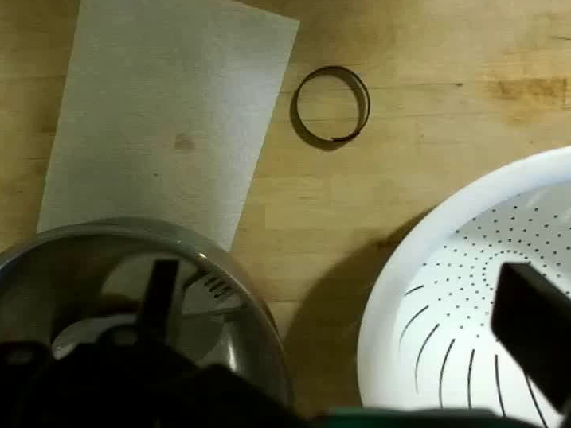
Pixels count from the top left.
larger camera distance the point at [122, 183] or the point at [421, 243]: the point at [122, 183]
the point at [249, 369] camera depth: 49 cm
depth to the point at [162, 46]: 47 cm
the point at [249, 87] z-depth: 48 cm
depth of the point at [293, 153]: 49 cm
